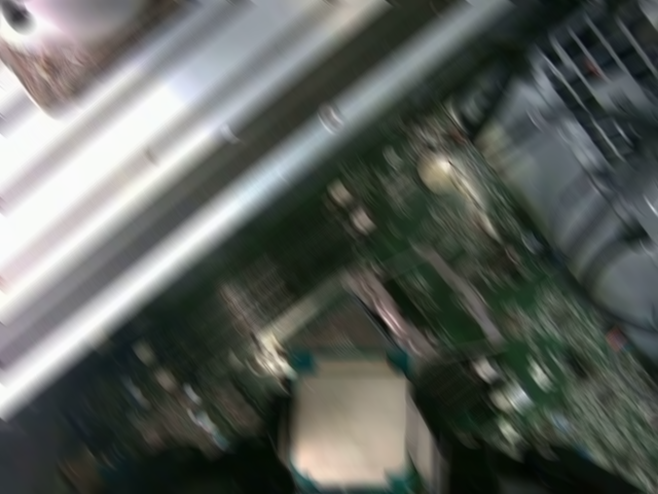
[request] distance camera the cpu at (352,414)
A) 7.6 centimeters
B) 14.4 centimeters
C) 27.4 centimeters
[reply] B)
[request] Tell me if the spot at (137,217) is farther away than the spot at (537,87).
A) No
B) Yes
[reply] A)
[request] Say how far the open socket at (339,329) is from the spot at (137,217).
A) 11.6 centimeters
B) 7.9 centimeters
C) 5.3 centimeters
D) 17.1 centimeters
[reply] D)
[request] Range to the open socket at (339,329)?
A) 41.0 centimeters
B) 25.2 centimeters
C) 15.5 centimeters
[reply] B)
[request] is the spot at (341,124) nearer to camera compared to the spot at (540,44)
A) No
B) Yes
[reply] B)
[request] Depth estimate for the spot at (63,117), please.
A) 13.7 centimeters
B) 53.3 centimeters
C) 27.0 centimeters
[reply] C)
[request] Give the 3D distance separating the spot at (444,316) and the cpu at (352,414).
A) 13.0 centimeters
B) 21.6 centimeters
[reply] A)
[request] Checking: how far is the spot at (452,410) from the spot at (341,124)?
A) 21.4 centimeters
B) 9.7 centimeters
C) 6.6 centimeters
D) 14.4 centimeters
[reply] A)
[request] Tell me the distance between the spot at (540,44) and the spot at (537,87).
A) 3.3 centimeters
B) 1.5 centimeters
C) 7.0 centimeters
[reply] A)
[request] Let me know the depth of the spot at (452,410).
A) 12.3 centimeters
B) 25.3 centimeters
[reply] B)
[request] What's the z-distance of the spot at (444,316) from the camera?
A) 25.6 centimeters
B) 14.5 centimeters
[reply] A)
